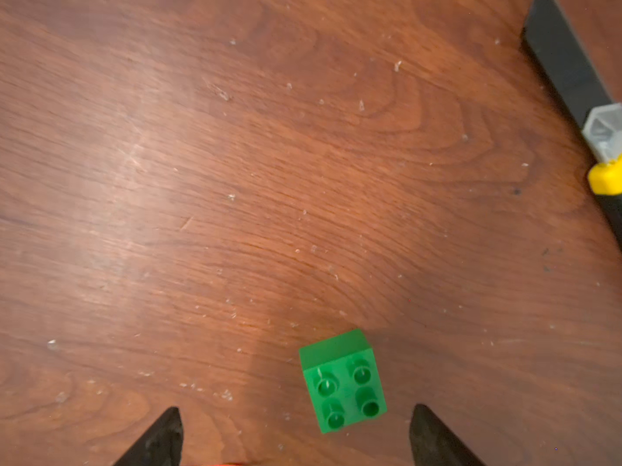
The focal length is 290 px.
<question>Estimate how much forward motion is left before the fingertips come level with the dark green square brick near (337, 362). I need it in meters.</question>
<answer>0.030 m</answer>
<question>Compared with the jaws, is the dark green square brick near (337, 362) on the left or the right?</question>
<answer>right</answer>
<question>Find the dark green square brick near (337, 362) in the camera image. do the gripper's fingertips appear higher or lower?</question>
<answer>lower</answer>
